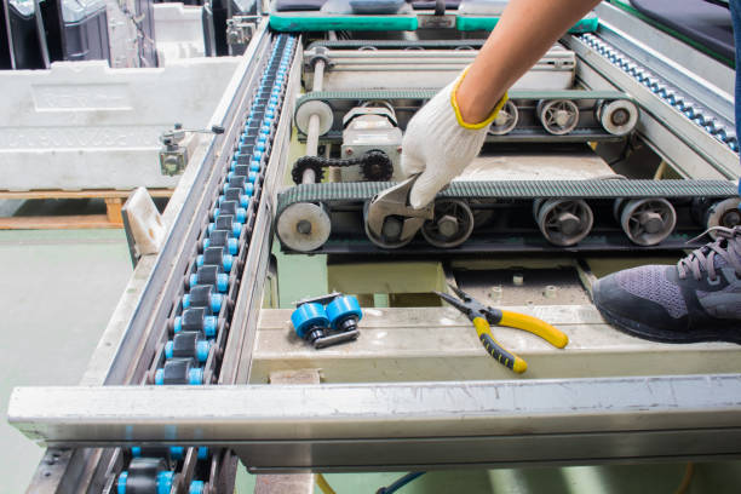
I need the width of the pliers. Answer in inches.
2.2
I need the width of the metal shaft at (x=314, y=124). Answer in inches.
0.7
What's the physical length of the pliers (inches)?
6.5
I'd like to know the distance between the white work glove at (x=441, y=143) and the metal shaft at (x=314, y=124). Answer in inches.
24.2
